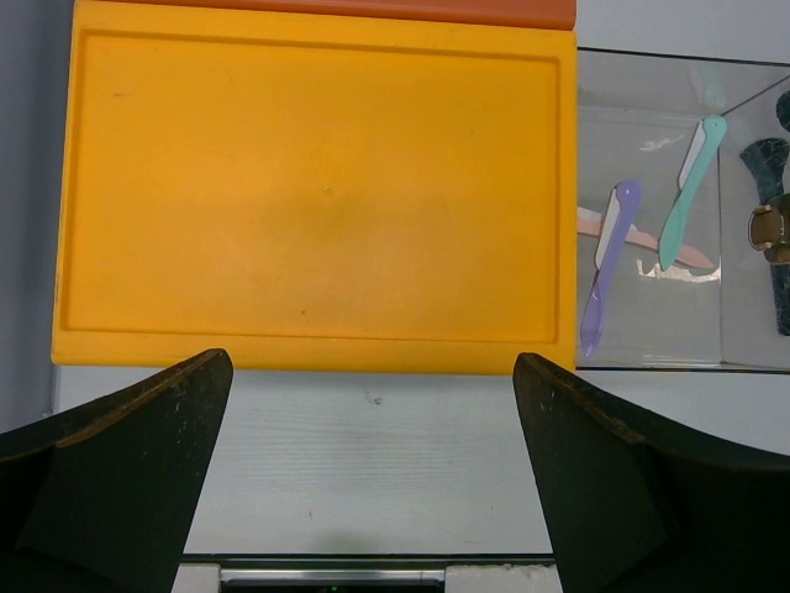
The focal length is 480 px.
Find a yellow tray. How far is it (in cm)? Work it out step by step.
Position in the image: (300, 190)
Endpoints: (64, 181), (574, 209)
Size in pixels = √((574 - 64)² + (209 - 181)²) = 511 px
Actual size ≈ 22.8 cm
Distance = focal length · actual size / size in pixels = 480 · 22.8 / 511 = 21.4 cm
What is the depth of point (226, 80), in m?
0.217
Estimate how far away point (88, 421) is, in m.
0.086
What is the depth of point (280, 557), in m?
0.430
